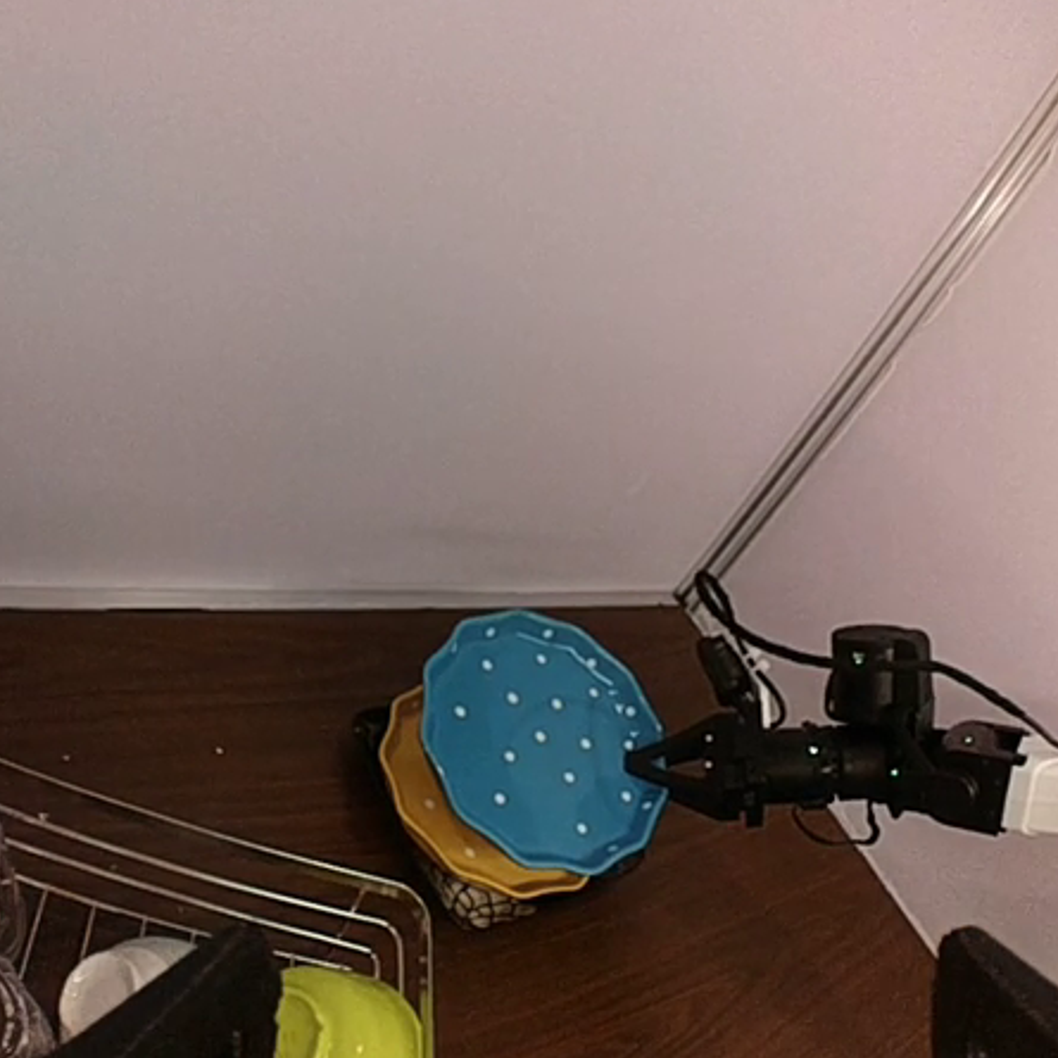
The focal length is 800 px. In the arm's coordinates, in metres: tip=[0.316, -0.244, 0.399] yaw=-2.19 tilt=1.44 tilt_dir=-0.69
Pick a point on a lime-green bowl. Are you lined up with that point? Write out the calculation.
Lime-green bowl: pixel (350, 1037)
Going straight down, the gripper lands: below the image
Offset right in the image ~ 0.024 m
Offset up in the image ~ 0.097 m
Image right, in the arm's axes = (cos(yaw), sin(yaw)) = (cos(-2.19), sin(-2.19)) = (-0.580, -0.814)
Image up, in the arm's axes = (-sin(yaw), cos(yaw)) = (0.814, -0.580)
Move = offset right * image right + offset up * image up = 0.024 * (-0.580, -0.814) + 0.097 * (0.814, -0.580) = (0.065, -0.076) m
Target = tip + move = (0.316, -0.244) + (0.065, -0.076) = (0.381, -0.320) m
Distance to move = sqrt(0.065**2 + (-0.076)**2) = 0.100 m
Lined up (within 0.02 m)? 0.100 >= 0.02, so no
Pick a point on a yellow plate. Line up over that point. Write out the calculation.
Yellow plate: pixel (429, 819)
Going straight down, the gripper lands: below the image
Offset right in the image ~ 0.055 m
Offset up in the image ~ 0.288 m
Image right, in the arm's axes = (cos(yaw), sin(yaw)) = (cos(-2.19), sin(-2.19)) = (-0.580, -0.814)
Image up, in the arm's axes = (-sin(yaw), cos(yaw)) = (0.814, -0.580)
Move = offset right * image right + offset up * image up = 0.055 * (-0.580, -0.814) + 0.288 * (0.814, -0.580) = (0.203, -0.212) m
Target = tip + move = (0.316, -0.244) + (0.203, -0.212) = (0.519, -0.456) m
Distance to move = sqrt(0.203**2 + (-0.212)**2) = 0.294 m
Lined up before moving (within 0.02 m)? 0.294 >= 0.02, so no
